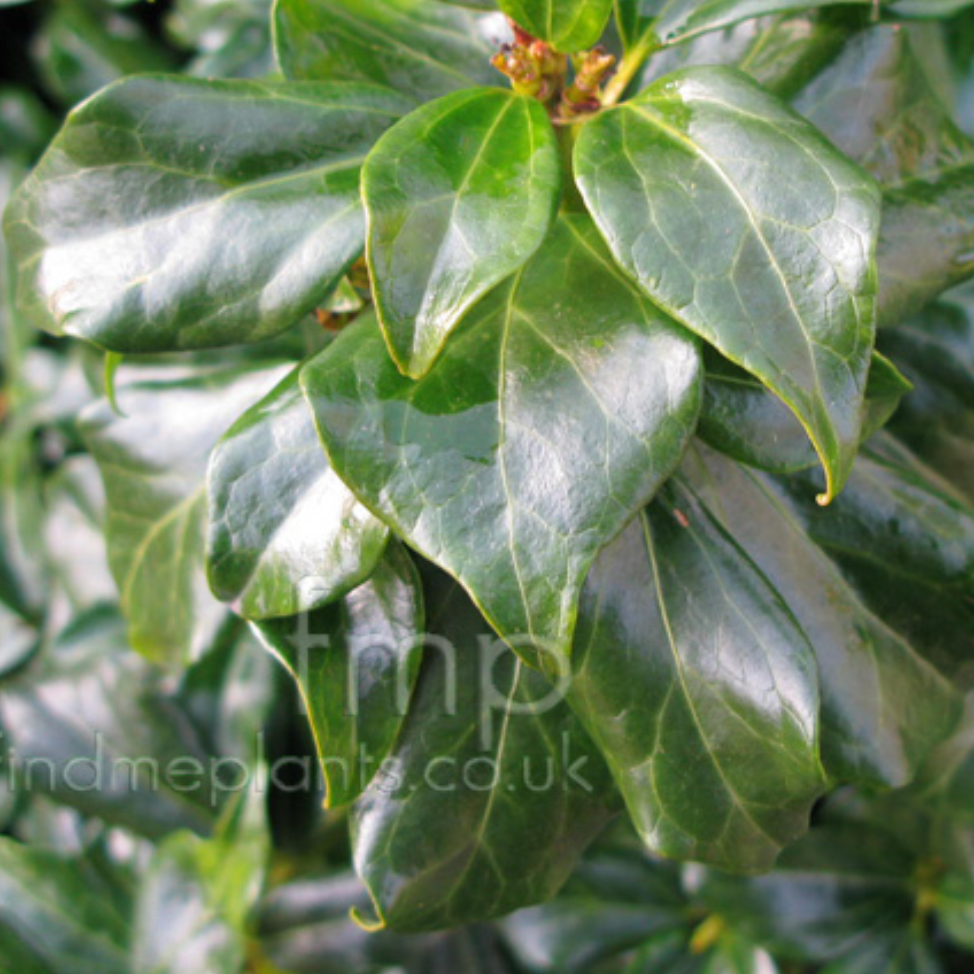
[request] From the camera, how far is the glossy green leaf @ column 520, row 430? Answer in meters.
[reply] 0.262 m
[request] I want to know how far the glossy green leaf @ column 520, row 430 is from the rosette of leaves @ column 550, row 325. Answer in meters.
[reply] 0.018 m
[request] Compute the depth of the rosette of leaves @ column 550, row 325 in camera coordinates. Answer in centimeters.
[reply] 27.2 cm
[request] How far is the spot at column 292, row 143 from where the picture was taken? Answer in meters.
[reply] 0.287 m
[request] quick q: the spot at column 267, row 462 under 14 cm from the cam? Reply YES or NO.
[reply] NO
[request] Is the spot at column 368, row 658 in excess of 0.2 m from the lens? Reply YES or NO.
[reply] YES
